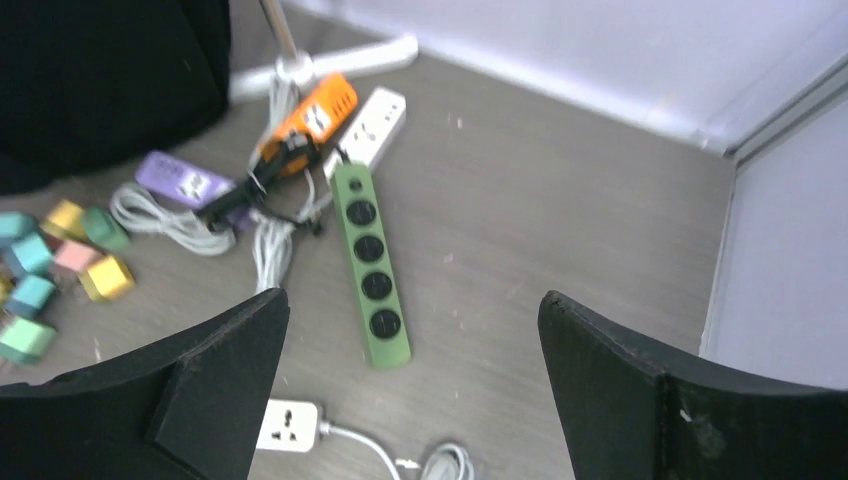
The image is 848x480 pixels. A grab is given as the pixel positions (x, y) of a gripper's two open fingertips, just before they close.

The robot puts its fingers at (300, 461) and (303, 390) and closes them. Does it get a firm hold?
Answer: Yes

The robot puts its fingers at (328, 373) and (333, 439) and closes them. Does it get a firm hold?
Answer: No

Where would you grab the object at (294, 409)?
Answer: [[308, 458], [315, 393]]

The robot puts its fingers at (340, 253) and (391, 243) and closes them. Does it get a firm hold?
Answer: Yes

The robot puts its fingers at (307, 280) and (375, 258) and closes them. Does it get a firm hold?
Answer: No

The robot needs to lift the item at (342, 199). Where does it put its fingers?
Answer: [[341, 272], [397, 259]]

